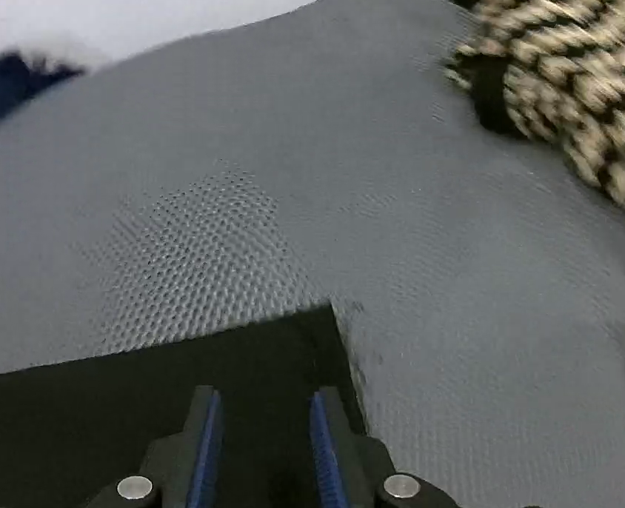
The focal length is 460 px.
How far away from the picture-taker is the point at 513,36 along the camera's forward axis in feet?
1.037

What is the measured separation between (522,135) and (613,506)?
275 millimetres

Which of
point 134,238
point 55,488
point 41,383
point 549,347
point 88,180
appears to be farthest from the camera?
point 88,180

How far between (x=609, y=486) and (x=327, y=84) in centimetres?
37.2

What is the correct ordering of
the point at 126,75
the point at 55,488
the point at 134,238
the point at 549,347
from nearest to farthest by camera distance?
the point at 55,488 < the point at 549,347 < the point at 134,238 < the point at 126,75

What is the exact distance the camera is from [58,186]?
0.323 m

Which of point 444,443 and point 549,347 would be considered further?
point 549,347

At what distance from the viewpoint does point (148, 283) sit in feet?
0.788

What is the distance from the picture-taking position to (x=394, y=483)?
80 mm

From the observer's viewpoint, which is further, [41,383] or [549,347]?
[549,347]

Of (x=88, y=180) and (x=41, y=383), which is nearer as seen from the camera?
(x=41, y=383)

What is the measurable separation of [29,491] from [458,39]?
0.498 metres

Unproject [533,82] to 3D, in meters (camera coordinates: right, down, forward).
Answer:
(0.169, -0.131, 0.301)

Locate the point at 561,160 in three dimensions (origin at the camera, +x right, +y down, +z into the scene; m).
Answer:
(0.196, -0.075, 0.316)

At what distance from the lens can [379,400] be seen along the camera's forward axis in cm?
21.5

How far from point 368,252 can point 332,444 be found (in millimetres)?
176

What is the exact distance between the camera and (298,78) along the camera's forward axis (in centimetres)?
39.5

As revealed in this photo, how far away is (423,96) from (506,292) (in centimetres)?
21.6

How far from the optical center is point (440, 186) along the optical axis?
31.3 cm

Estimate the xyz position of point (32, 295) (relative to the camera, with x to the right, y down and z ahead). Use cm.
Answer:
(-17.6, 2.4, 24.9)

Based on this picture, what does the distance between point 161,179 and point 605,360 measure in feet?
1.008

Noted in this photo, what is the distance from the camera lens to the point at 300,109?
1.174 feet

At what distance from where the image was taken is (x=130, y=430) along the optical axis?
17.6cm
